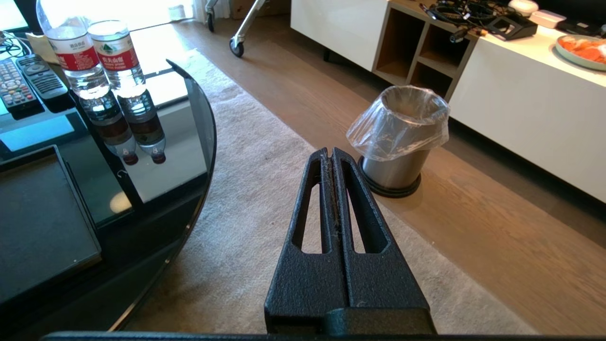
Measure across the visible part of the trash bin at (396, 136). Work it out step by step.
Real size ≈ 23.8 cm
Edges: (361, 114), (426, 156)
Size in pixels = √((426 - 361)² + (156 - 114)²) = 77 px
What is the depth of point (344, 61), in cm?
172.4
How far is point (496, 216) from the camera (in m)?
1.018
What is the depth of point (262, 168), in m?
1.108
